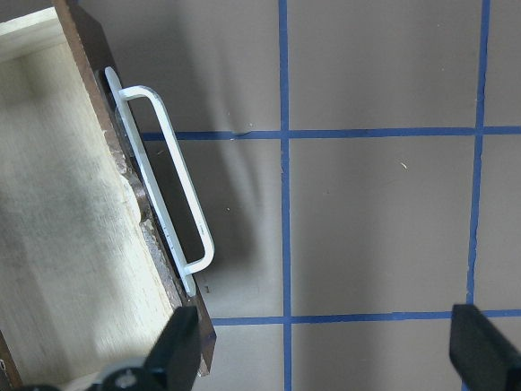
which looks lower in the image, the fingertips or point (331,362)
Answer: point (331,362)
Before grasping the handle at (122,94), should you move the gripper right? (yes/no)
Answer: no
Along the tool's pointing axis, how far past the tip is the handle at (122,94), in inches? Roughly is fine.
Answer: 8
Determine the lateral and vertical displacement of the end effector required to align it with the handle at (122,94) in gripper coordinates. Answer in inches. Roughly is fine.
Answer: 6 left and 4 up
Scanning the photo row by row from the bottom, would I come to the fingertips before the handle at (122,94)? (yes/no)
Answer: yes
